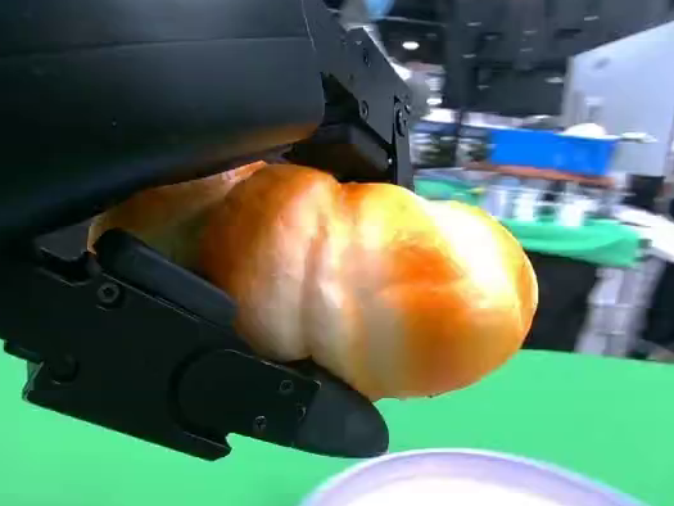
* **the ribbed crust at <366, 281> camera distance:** 4.1 in.
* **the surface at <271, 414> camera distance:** 3.9 in.
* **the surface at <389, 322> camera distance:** 4.1 in.
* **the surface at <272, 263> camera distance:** 3.9 in.
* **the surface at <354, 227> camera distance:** 4.2 in.
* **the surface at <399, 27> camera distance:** 153.6 in.
